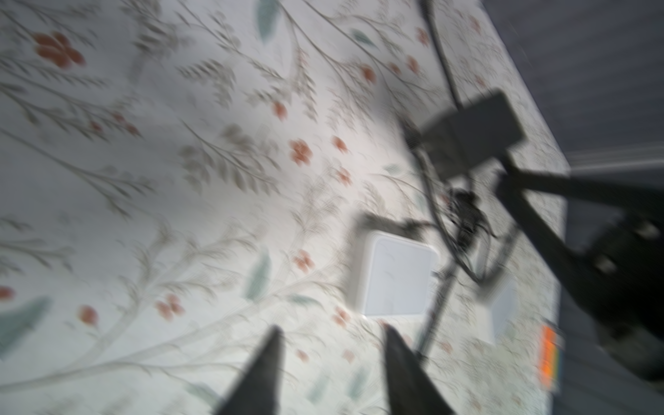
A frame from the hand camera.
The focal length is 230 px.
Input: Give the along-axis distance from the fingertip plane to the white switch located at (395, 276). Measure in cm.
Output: 10.3 centimetres.
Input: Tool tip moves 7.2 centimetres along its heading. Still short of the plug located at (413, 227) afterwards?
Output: Yes.
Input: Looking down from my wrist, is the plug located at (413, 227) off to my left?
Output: No.
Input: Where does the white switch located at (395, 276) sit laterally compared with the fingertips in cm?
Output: Right: 6.1 centimetres.
